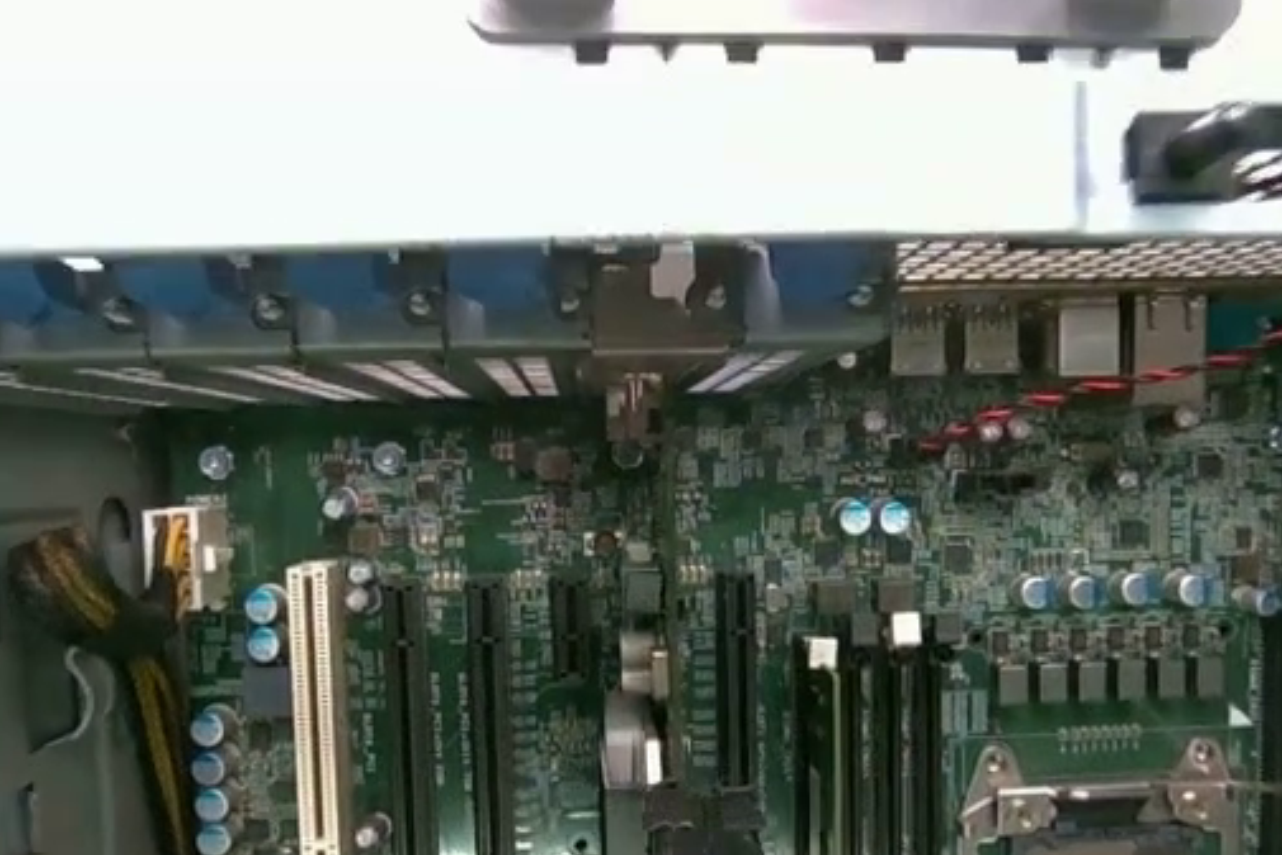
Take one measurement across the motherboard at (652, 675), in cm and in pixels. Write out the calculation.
Physical size ≈ 27.4 cm
Endpoints: (191, 684), (1262, 665)
Size in the image = √((1262 - 191)² + (684 - 665)²) = 1071 px
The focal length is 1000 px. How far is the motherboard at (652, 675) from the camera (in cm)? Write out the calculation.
Depth = focal length × physical size / size in the image = 1000 × 27.4 / 1071 = 25.6 cm
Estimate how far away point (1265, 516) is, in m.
0.259
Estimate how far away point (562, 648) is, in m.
0.247
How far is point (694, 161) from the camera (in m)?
0.098
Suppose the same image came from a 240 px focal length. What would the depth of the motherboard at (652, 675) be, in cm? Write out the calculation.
Depth = focal length × physical size / size in the image = 240 × 27.4 / 1071 = 6.1 cm
